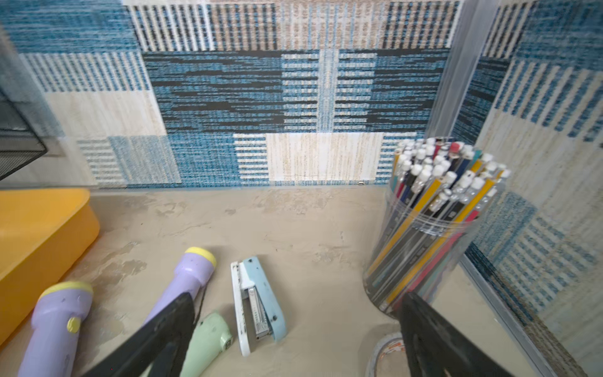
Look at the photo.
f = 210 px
Q1. How far forward along the gripper's axis does the grey-blue stapler at (258, 300) sit relative to the gripper's fingertips in inches? Round it.
A1. approximately 4 in

Q2. how far sideways is the tape roll at (385, 352) from the tool tip
Give it in inches. Round it.
A2. right 4 in

Q3. side-to-side offset of the grey-blue stapler at (258, 300) from fingertips
Give it in inches. Round it.
A3. left 2 in

Q4. which way in the cam pic up or down so the jaws face the tape roll at (385, 352)
A4. down

